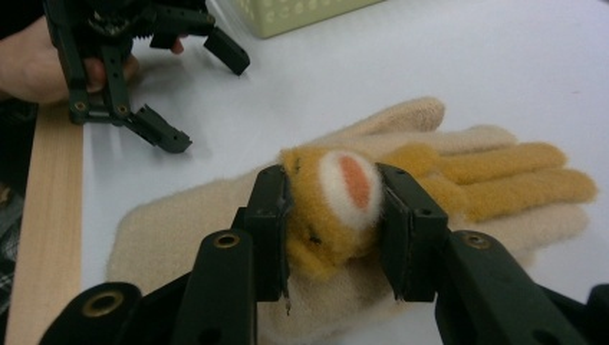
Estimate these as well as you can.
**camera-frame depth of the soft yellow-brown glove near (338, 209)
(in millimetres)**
Approximately 89 millimetres.

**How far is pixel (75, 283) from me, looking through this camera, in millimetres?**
Approximately 203 millimetres.

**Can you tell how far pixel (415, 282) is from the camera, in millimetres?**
Approximately 77 millimetres.

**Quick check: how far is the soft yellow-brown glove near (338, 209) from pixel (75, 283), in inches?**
Approximately 8.1 inches.

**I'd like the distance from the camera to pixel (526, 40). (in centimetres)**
Approximately 28.6 centimetres.

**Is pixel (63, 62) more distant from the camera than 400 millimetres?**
Nope.

